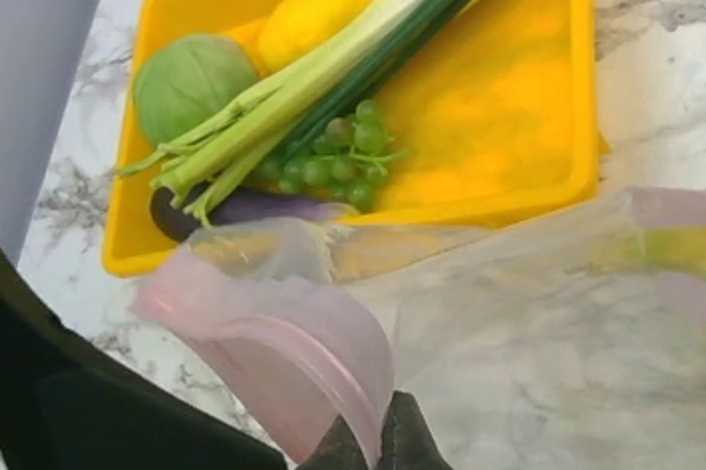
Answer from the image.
- Hey, how wide's the cabbage at (195,88)?
- around 88 millimeters
- Roughly how far is the cabbage at (195,88) from the pink zipper at (283,335) in the actual scene?
- around 457 millimeters
- The yellow tray at (512,126) is how far from the camera?
- around 505 millimeters
